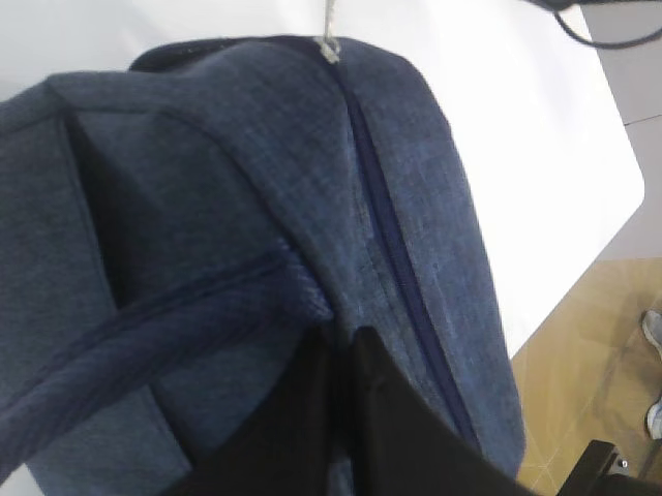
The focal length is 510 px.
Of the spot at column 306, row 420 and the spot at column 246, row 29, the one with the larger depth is the spot at column 246, row 29.
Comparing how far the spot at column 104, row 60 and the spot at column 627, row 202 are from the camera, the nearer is the spot at column 104, row 60.
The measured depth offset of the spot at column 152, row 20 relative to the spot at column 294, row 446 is two hundred forty-seven millimetres.
